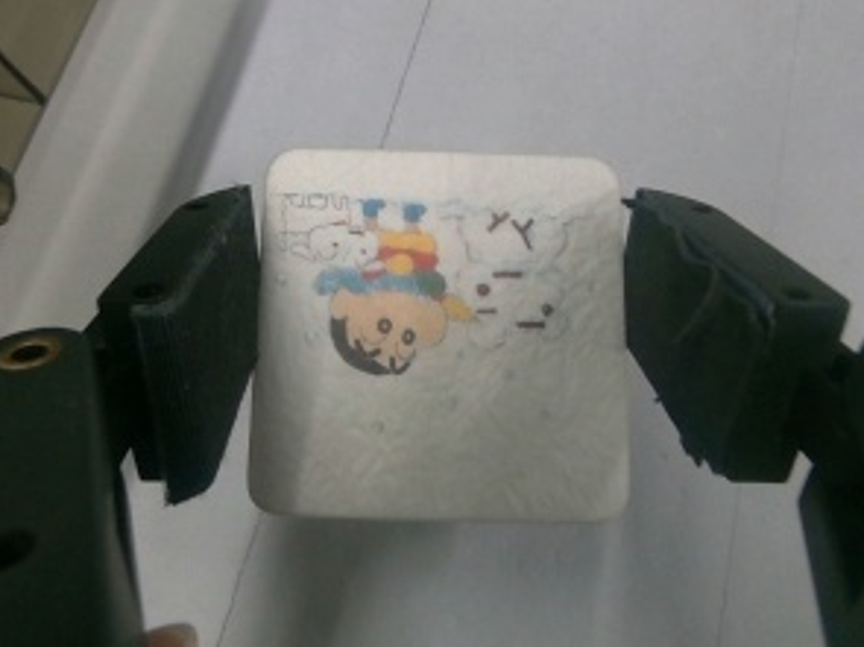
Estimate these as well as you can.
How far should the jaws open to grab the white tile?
5.1 centimetres
